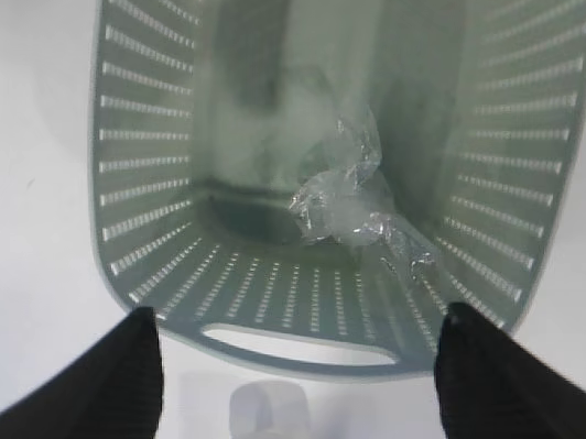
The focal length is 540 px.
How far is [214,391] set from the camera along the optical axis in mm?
284

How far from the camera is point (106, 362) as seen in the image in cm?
9.3

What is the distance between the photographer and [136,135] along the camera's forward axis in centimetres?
20.7

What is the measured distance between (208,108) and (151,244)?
0.081 metres

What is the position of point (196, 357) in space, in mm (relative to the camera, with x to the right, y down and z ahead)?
(-50, 71, 282)

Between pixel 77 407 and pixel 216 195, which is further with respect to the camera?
pixel 216 195

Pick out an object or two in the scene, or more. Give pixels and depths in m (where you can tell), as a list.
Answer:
- green basket (278, 294): 0.232 m
- crumpled clear plastic sheet (355, 200)

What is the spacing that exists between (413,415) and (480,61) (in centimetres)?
17.8

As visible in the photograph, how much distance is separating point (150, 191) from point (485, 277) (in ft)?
0.448

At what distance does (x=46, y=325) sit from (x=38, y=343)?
11mm

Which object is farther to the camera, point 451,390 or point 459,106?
point 459,106

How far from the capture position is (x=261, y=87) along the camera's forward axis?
26.2 centimetres

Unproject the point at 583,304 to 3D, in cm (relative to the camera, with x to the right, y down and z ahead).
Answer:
(14.3, 4.2, 26.7)

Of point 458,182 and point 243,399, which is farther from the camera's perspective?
point 243,399

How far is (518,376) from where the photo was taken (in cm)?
8.7

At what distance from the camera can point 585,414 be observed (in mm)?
76

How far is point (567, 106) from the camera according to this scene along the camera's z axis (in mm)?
182

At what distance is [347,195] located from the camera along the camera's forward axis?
25.3 centimetres
